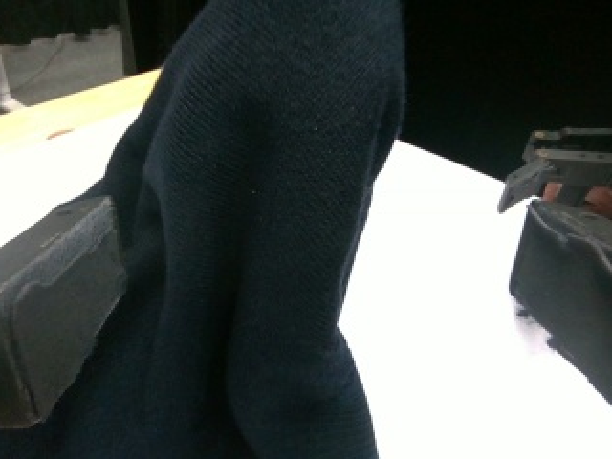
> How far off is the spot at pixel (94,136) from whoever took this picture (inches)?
16 in.
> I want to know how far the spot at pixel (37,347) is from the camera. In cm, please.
6 cm.
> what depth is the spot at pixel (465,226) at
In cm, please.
40 cm.
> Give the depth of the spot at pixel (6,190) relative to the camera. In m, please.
0.32 m.
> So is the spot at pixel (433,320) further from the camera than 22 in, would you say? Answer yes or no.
No.
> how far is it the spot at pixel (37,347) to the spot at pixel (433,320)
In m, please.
0.28 m.
